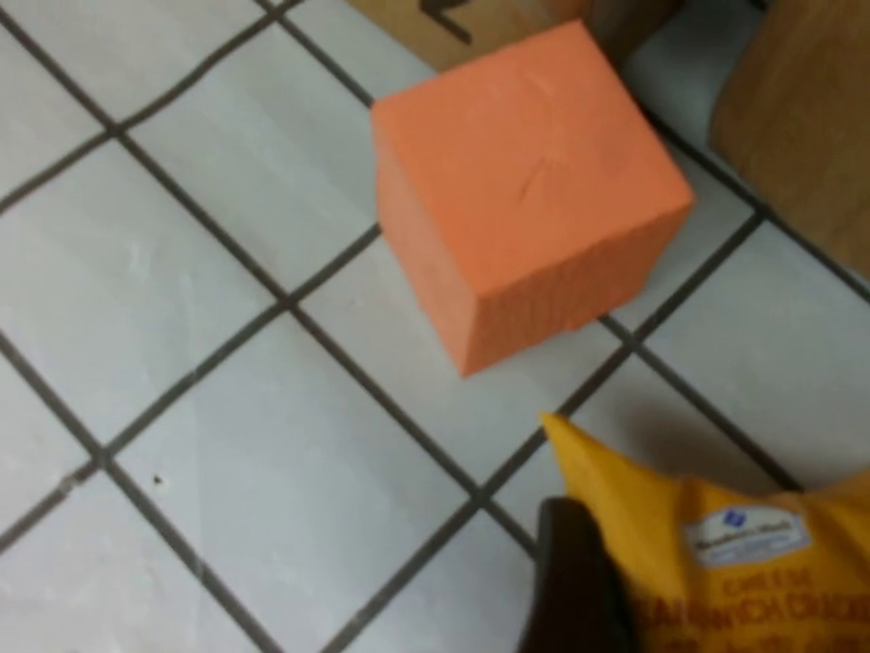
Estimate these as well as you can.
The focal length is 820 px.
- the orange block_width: 4.6 centimeters
